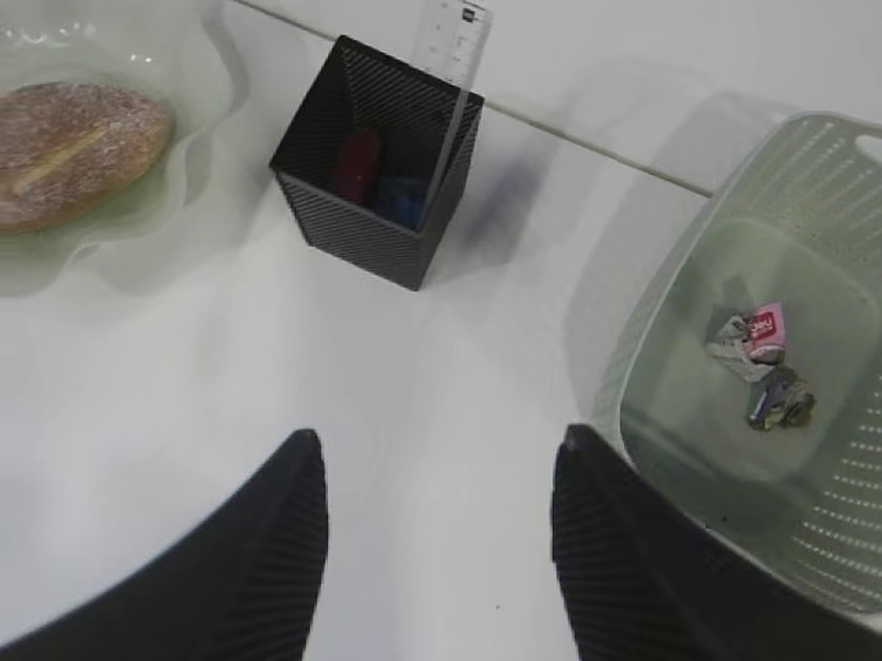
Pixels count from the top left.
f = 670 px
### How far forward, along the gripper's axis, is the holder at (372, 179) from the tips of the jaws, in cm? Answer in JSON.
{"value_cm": 26.1}

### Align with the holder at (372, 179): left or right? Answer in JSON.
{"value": "left"}

